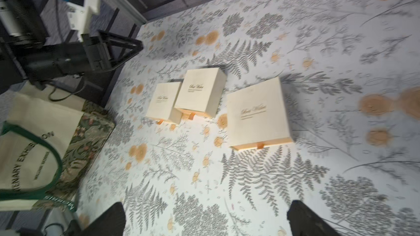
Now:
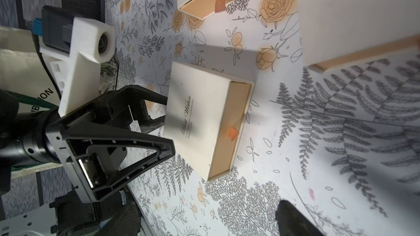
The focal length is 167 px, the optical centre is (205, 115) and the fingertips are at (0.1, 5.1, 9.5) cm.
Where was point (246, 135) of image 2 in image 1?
[205, 179]
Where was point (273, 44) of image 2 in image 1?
[221, 136]
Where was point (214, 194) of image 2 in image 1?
[181, 220]
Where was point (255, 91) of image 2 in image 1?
[211, 156]
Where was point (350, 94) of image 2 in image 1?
[246, 160]
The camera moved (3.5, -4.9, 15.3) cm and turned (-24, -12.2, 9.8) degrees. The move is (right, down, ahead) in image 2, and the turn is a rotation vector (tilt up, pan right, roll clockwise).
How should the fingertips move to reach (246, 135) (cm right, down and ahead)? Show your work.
Same point in image 1: (205, 179)
Lens distortion: small, but non-square pixels can throw off triangulation
Estimated depth ≈ 16.3 cm
Right of the camera ≈ 4.0 cm
Down from the camera ≈ 1.8 cm
From the fingertips = (right, down, depth) − fingertips = (4.0, 1.8, 16.3) − (0.1, 5.1, 9.5) = (3.9, -3.3, 6.8) cm
Between the fingers? no
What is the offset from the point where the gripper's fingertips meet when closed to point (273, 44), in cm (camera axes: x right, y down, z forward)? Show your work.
Same point in image 1: (221, 136)
Lens distortion: small
Without the rotation = (221, 136) rotated by (24, 12.2, -9.8) degrees = (257, 57)
Shift in x = 257 − 273 = -16 px
Pixels from centre = 257 − 205 = 52 px
Depth = (focal length × move right − pixels from centre × move ahead) ÷ shift = (167 × 3.5 − 52 × 15.3) ÷ (-16) = (584.5 − 795.6) ÷ (-16) = -211.1 ÷ (-16) = 13.2 cm
Right of the camera ≈ 5.3 cm
Down from the camera ≈ -5.3 cm
From the fingertips = (right, down, depth) − fingertips = (5.3, -5.3, 13.2) − (0.1, 5.1, 9.5) = (5.2, -10.4, 3.7) cm
Between the fingers? no
